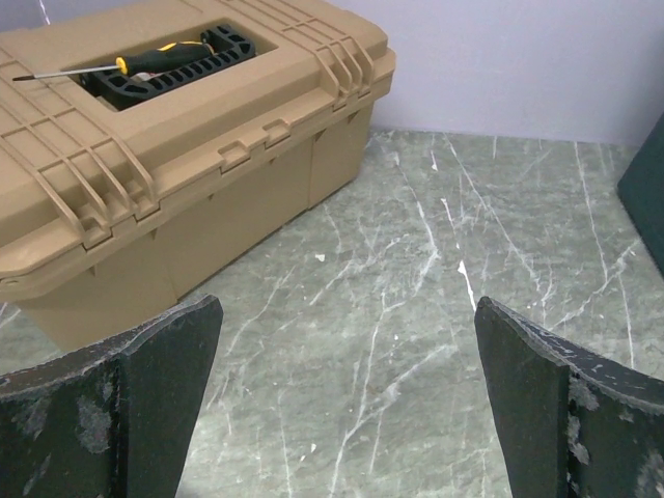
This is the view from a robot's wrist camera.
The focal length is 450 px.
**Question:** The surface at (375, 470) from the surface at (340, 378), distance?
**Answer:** 9.2 centimetres.

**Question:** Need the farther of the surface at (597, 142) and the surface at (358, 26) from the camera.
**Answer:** The surface at (597, 142).

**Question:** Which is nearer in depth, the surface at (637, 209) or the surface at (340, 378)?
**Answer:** The surface at (340, 378).

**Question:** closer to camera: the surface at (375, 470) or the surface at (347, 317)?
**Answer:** The surface at (375, 470).

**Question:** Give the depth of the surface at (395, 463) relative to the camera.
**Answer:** 40.3 centimetres.

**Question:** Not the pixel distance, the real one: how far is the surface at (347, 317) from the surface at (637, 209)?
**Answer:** 46.9 centimetres.

